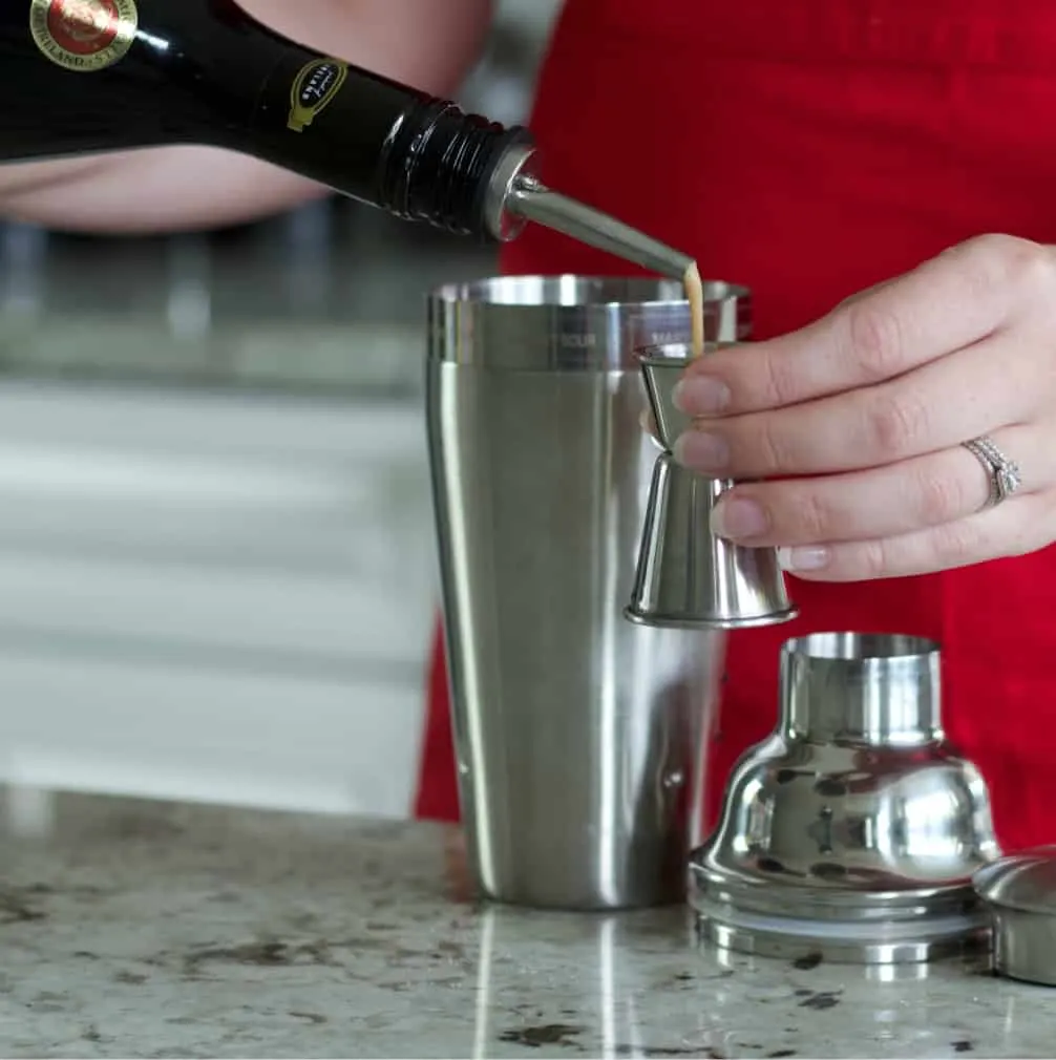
Input: Please tell me how long the rim of shaker tin at (570, 318) is. In centimetres, please. Number only.
Output: 8.8
Input: Ignore everything else; how wide is the metal cap at (849, 818) (centimetres)? Number only.
Output: 8.7
Input: Give your best guess for how wide the stainless steel cocktail shaker at (563, 591) is. In centimetres, please. Number only.
Output: 7.6
Input: Quick question, how long is the stainless steel cocktail shaker at (563, 591) (centimetres)? Number only.
Output: 17.8
Input: Camera distance of the double-sided jigger at (689, 538) (centimetres)? Number only.
Output: 89.6
Input: How long is the double-sided jigger at (689, 538) (centimetres)? Number only.
Output: 7.6
